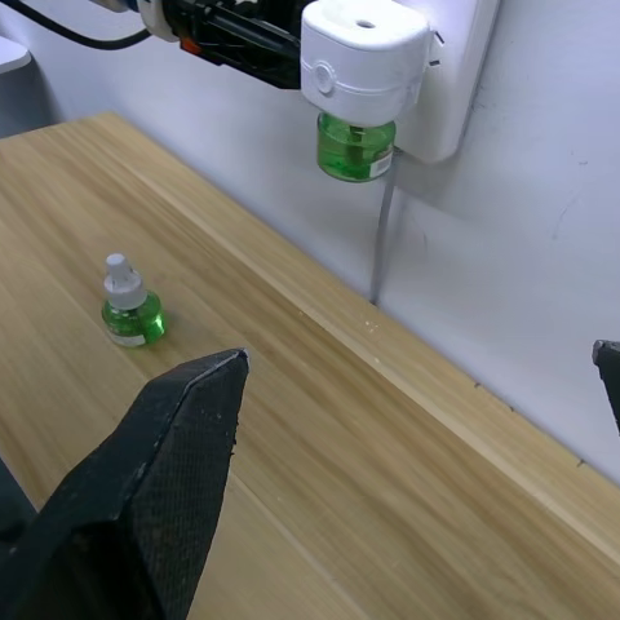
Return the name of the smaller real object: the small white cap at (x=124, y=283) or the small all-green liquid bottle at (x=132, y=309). The small white cap
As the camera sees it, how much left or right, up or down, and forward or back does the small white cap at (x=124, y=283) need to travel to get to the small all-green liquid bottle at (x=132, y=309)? Right 0.1 cm / down 1.9 cm / forward 1.0 cm
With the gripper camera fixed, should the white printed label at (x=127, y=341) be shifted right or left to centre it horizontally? Right
